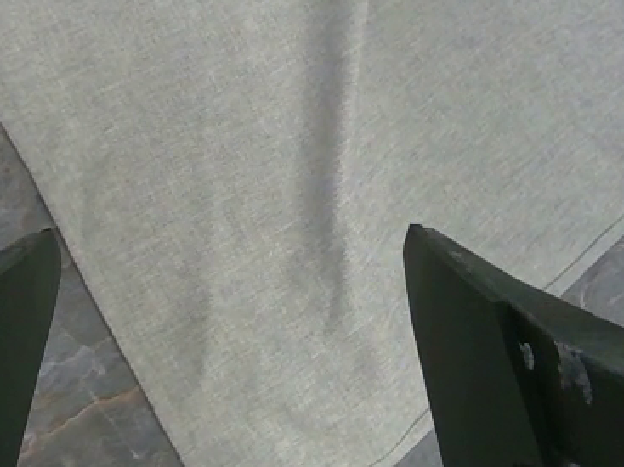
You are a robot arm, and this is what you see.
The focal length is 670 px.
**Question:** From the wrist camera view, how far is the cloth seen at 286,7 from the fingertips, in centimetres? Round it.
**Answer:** 28 centimetres.

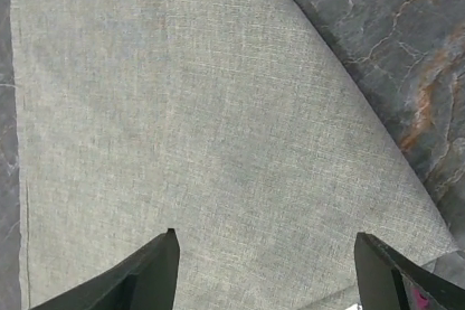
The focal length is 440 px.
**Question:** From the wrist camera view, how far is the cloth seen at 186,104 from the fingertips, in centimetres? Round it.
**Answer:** 15 centimetres.

